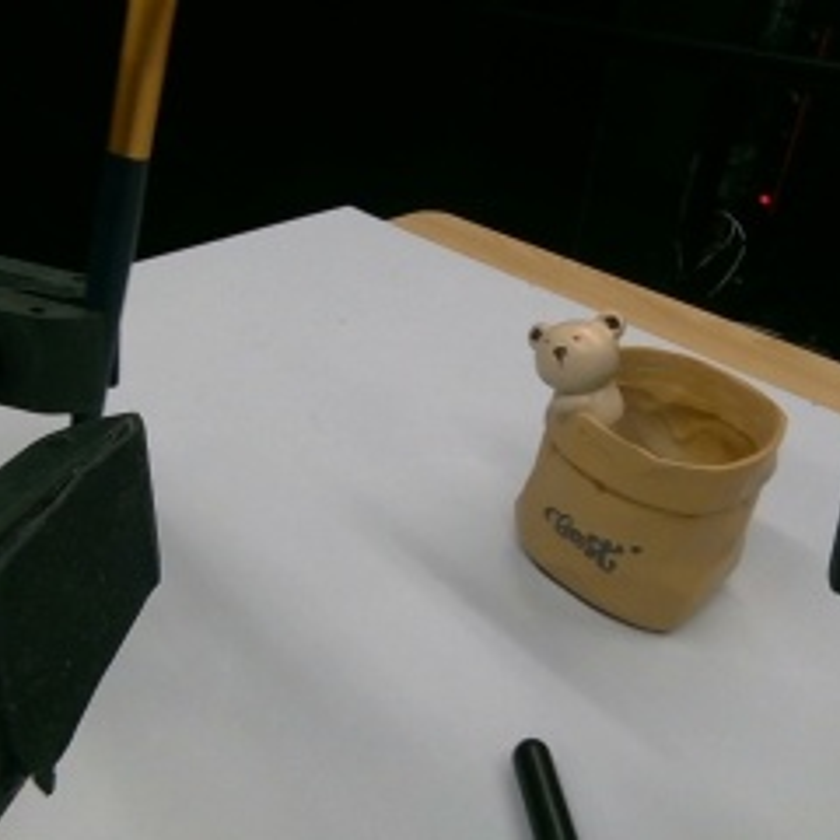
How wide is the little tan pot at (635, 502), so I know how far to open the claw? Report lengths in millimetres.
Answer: approx. 73 mm
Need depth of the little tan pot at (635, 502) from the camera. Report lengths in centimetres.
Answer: approx. 24.5 cm
